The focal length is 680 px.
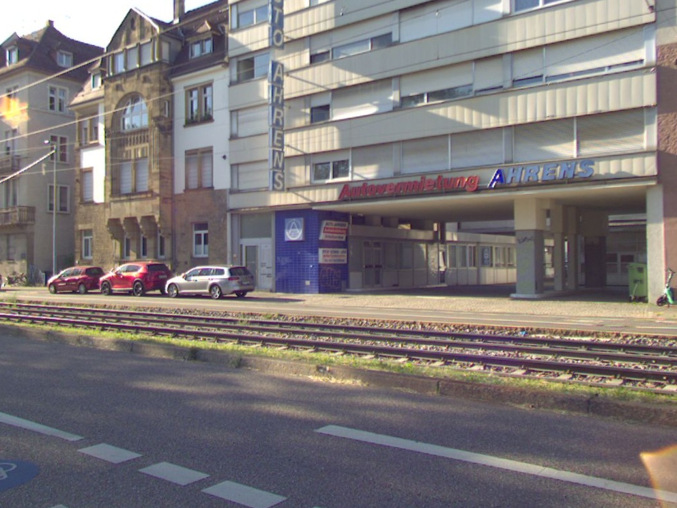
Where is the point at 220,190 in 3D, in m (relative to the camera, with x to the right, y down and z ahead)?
(-6.27, -3.28, 35.54)

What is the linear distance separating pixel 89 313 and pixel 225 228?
1402 cm

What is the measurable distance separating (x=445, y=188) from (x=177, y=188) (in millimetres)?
16342

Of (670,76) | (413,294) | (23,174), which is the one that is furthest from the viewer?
(23,174)

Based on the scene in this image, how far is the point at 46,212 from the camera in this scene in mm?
47940

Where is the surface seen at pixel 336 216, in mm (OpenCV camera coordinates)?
(-183, -1768, 33478)

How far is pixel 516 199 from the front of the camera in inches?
1119

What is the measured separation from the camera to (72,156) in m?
49.9

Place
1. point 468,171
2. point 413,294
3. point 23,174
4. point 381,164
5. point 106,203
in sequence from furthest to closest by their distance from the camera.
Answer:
1. point 23,174
2. point 106,203
3. point 413,294
4. point 381,164
5. point 468,171

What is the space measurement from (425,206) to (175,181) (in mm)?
14723

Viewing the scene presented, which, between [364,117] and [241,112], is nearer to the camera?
[364,117]

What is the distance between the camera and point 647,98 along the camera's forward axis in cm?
2427

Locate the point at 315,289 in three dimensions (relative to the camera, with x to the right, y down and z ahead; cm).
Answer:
(-116, 160, 3221)

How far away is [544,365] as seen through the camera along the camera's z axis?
10494mm

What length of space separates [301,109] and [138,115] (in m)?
11.5

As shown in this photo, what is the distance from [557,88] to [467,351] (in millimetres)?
16456

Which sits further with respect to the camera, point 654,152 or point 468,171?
point 468,171

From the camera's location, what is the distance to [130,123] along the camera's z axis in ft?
128

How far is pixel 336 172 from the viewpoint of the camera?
111 ft

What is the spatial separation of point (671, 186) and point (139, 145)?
87.4ft

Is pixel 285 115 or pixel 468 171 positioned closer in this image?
pixel 468 171

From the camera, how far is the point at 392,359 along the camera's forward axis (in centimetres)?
1175

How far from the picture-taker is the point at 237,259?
35.0 metres
